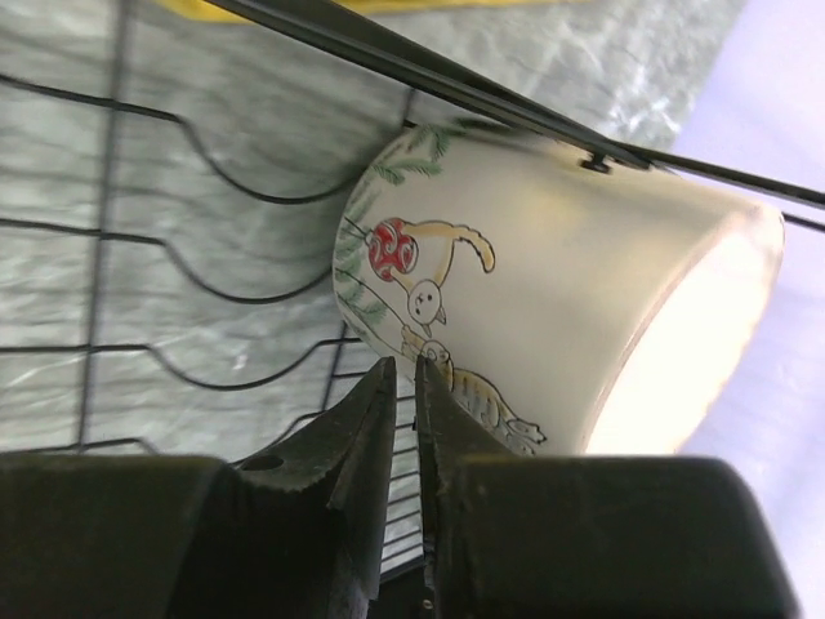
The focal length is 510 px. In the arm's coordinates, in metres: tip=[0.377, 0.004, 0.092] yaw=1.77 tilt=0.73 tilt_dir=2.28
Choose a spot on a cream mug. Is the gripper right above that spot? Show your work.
Cream mug: at (583, 303)
Where the gripper would land: (385, 353)
Error right in the image ≈ 0.021 m
Error up in the image ≈ 0.034 m
Image right, in the arm's axes = (cos(yaw), sin(yaw)) = (cos(1.77), sin(1.77)) = (-0.198, 0.980)
Image up, in the arm's axes = (-sin(yaw), cos(yaw)) = (-0.980, -0.198)
Move = error right · image right + error up · image up = 0.021 · (-0.198, 0.980) + 0.034 · (-0.980, -0.198) = (-0.037, 0.014) m
Goal = tip + move = (0.377, 0.004) + (-0.037, 0.014) = (0.340, 0.018) m
Distance to move = √((-0.037)² + 0.014²) = 0.040 m
Lined up (within 0.02 m)? 0.040 ≥ 0.02, so no
